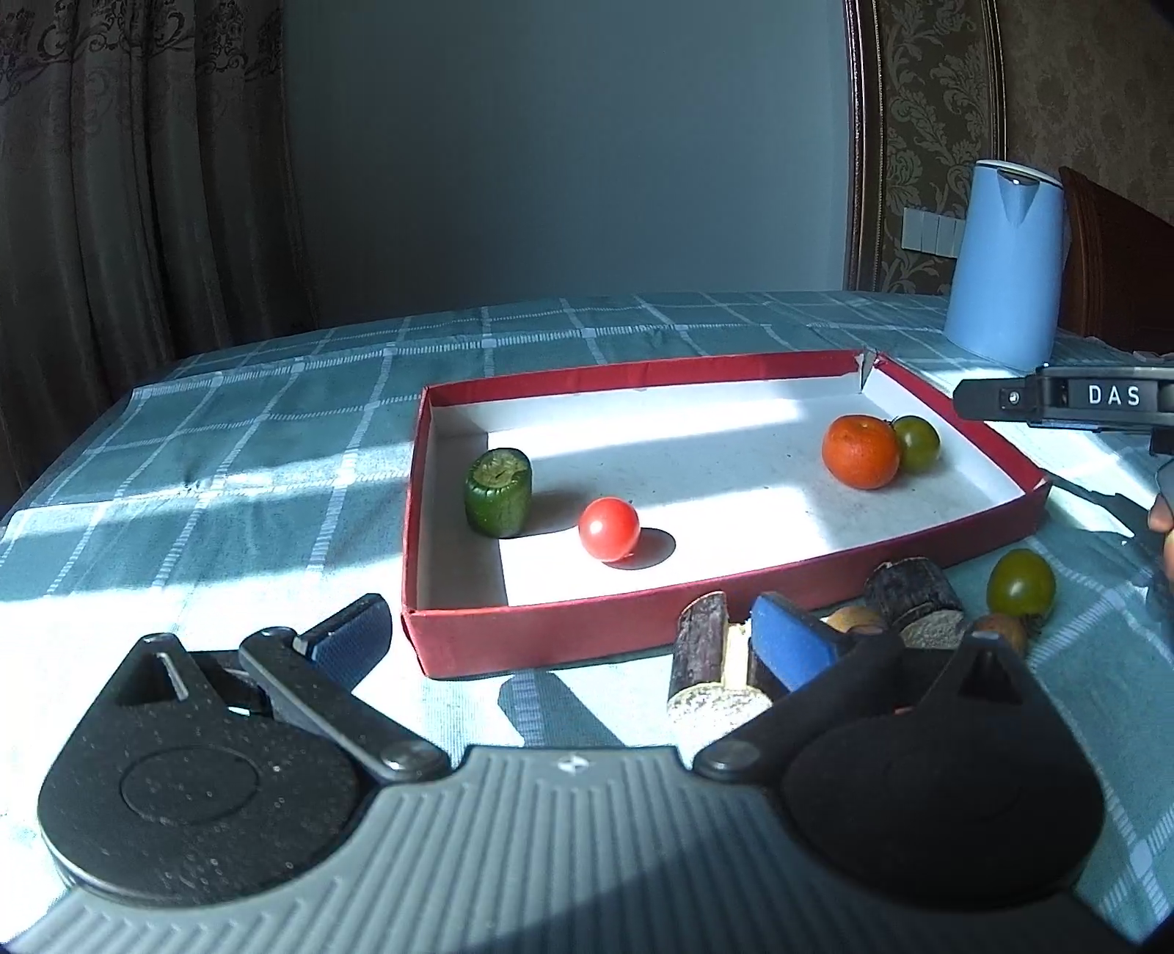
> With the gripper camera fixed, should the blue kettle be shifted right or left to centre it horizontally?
left
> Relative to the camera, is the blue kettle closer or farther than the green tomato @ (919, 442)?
farther
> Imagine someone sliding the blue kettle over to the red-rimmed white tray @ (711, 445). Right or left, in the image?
left
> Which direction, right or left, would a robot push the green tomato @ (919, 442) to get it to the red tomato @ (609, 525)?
left
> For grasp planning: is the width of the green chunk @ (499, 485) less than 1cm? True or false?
false
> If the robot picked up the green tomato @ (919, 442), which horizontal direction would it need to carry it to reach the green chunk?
left
